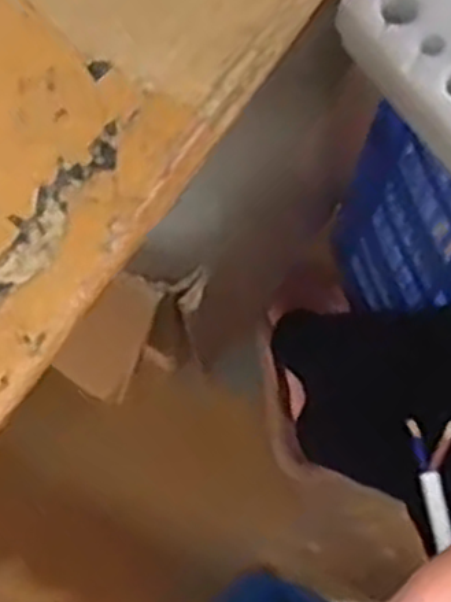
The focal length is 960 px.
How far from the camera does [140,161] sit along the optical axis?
0.260m

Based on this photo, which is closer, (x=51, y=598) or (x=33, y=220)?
(x=33, y=220)

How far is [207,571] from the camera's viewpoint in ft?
3.163

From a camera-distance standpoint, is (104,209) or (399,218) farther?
(399,218)

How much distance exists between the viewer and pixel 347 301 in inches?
40.76

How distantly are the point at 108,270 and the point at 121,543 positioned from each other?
0.749 m

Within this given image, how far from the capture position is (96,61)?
0.269 meters

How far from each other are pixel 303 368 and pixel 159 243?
7.11 inches

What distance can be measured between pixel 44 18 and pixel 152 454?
2.390 ft

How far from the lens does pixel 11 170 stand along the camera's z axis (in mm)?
259

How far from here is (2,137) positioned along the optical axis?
262mm

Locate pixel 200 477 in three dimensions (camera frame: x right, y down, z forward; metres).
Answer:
(-0.025, 0.181, 0.973)

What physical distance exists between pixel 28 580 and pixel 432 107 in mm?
604

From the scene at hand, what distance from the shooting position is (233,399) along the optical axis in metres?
0.989

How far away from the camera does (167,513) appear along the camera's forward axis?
3.163ft

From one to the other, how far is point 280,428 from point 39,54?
76.3 cm

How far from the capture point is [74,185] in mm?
257

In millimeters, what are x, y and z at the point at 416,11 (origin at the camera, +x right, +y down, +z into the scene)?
(125, -191, 667)

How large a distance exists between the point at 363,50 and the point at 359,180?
0.282m

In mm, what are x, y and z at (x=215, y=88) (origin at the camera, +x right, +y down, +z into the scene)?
(-3, -58, 268)
